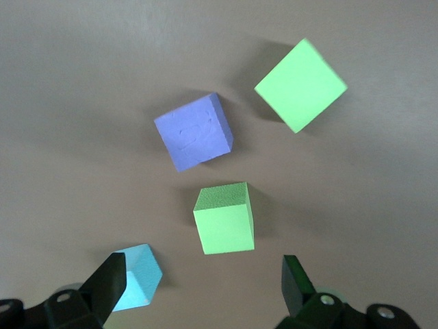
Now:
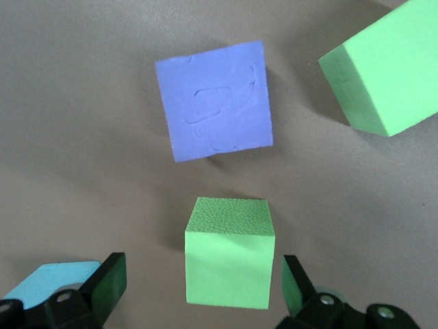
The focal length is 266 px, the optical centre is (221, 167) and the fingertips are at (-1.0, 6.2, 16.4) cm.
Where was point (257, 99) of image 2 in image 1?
[215, 128]
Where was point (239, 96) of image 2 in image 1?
[204, 128]
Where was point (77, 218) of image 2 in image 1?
[127, 218]
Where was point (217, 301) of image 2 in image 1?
[222, 249]
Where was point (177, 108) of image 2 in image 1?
[172, 142]
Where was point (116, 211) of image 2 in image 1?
[151, 208]
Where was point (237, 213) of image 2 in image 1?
[225, 194]
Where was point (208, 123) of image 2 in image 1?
[191, 147]
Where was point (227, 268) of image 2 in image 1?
[223, 228]
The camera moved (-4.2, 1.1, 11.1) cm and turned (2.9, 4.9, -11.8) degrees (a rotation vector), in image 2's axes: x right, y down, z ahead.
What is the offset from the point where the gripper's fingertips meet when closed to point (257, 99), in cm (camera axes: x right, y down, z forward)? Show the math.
In image 1: (215, 128)
Lens distortion: small
With the camera's turn undone = (215, 128) rotated by (-2.9, -4.9, 11.8) degrees = (199, 139)
Parallax in x = 199 - 257 = -58 px
Pixels from centre = 199 - 221 = -22 px
Depth = (focal length × move right - pixels from centre × move ahead) / parallax = (266 × (-4.2) - (-22) × 11.1) / (-58) = (-1117.2 - (-244.2)) / (-58) = -873 / (-58) = 15.1 cm
Right of the camera = (x - centre x) × depth / focal length = (257 - 221) × 15.1 / 266 = 2.0 cm
Down from the camera = (y - centre y) × depth / focal length = (99 - 167) × 15.1 / 266 = -3.9 cm
From the fingertips = (right, down, depth) - fingertips = (2.0, -3.9, 15.1) - (-1.0, 6.2, 16.4) = (3.0, -10.1, -1.3) cm
Between the fingers? no
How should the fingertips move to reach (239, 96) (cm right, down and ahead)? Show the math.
In image 1: (204, 128)
Lens distortion: small
With the camera's turn undone = (204, 128) rotated by (-2.9, -4.9, 11.8) degrees = (188, 136)
Parallax in x = 188 - 239 = -51 px
Pixels from centre = 188 - 221 = -33 px
Depth = (focal length × move right - pixels from centre × move ahead) / parallax = (266 × (-4.2) - (-33) × 11.1) / (-51) = (-1117.2 - (-366.3)) / (-51) = -750.9 / (-51) = 14.7 cm
Right of the camera = (x - centre x) × depth / focal length = (239 - 221) × 14.7 / 266 = 1.0 cm
Down from the camera = (y - centre y) × depth / focal length = (96 - 167) × 14.7 / 266 = -3.9 cm
From the fingertips = (right, down, depth) - fingertips = (1.0, -3.9, 14.7) - (-1.0, 6.2, 16.4) = (2.0, -10.1, -1.7) cm
Between the fingers? no
